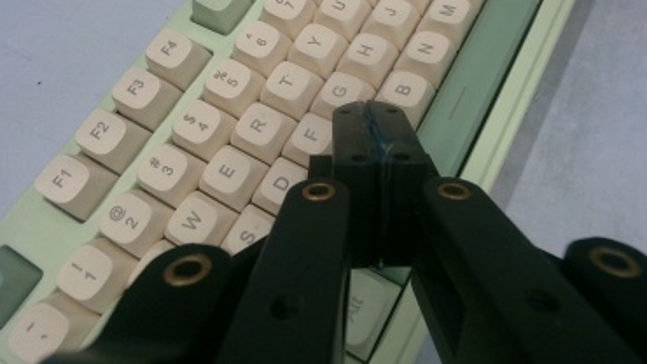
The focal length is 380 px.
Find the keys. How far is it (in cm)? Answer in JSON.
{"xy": [236, 81], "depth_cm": 13.3}
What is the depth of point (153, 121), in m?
0.135
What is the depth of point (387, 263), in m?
0.087
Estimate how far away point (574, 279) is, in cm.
6.2
